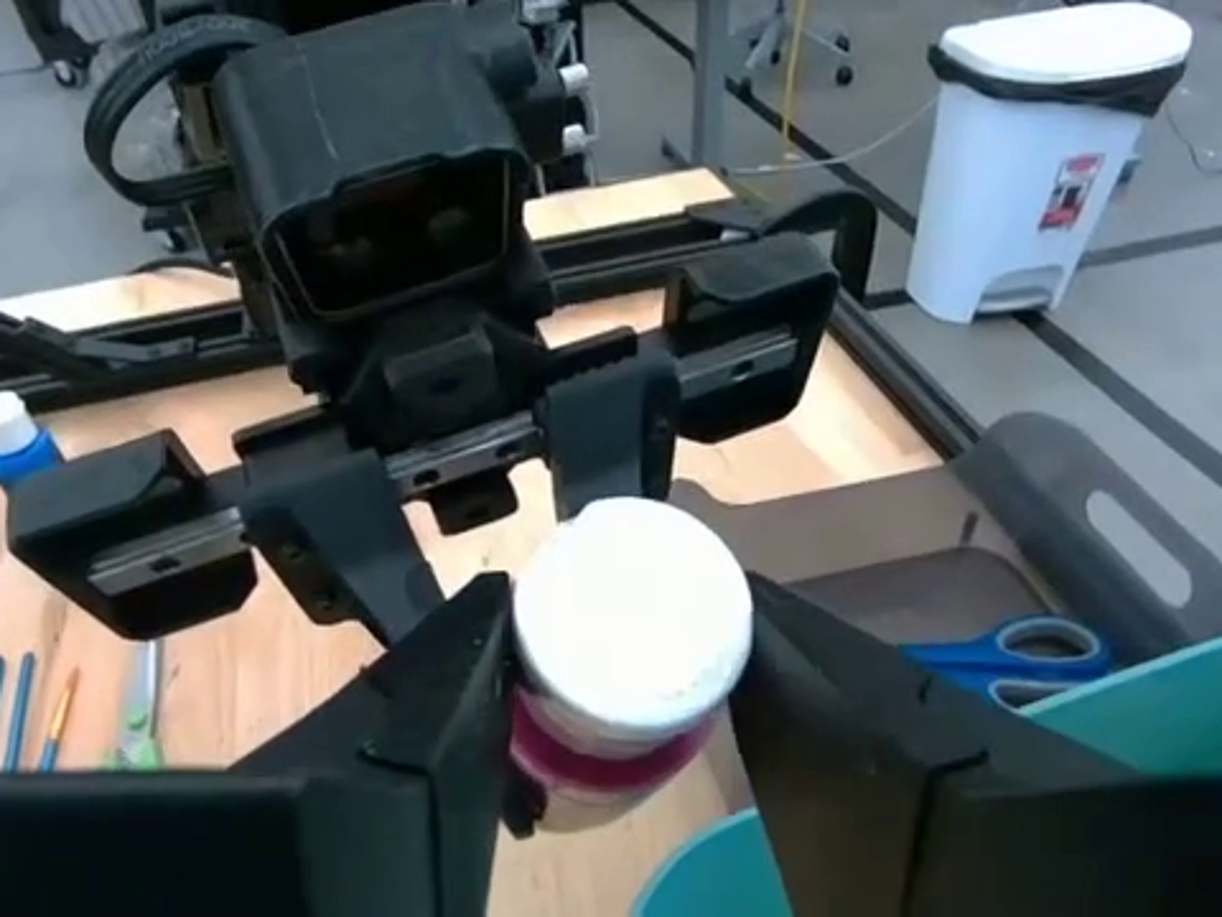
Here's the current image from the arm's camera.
Scanning the photo from top to bottom, which of the white cap at (630,587) or the blue bottle at (19,449) would you reach last? -> the white cap
If the camera pans right, does the blue bottle at (19,449) leave the frame later or earlier than whatever is at the centre right now? -> earlier
Would a gripper moving from the white cap at (630,587) to the blue bottle at (19,449) need to go leftward in the frame? -> yes
Suppose the blue bottle at (19,449) and the white cap at (630,587) were shifted, keeping their distances from the camera, so it looked straight through both. Which would be at the back, the blue bottle at (19,449) or the white cap at (630,587)? -> the blue bottle
